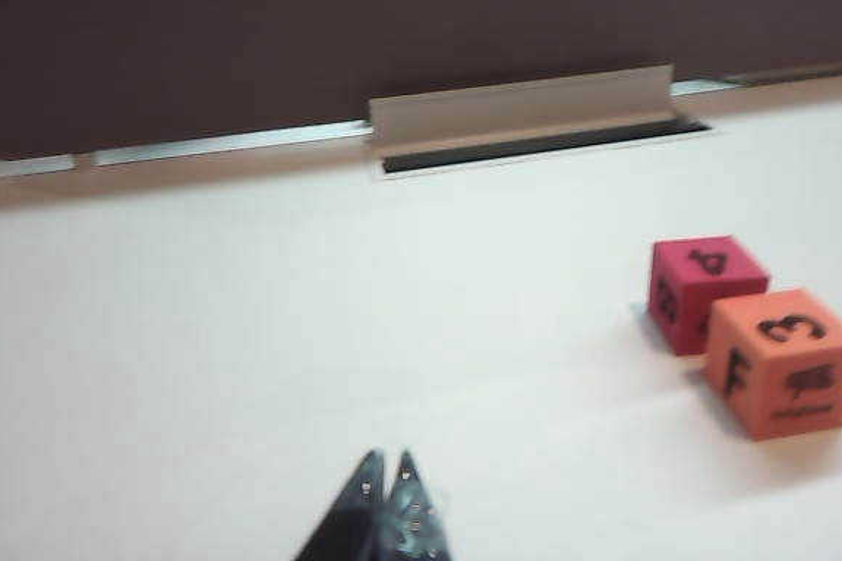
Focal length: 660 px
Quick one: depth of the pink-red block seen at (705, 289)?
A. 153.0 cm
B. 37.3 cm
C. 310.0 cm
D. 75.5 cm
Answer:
B
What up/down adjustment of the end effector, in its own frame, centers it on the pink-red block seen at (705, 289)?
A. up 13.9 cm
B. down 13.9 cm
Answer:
B
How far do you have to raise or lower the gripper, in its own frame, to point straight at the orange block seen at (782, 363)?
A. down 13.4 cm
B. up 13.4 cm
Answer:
A
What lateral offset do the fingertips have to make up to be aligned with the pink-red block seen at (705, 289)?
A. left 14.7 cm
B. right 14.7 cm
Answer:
B
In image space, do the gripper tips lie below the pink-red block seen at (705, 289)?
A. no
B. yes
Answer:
B
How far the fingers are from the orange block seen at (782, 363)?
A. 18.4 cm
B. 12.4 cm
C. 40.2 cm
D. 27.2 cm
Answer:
D
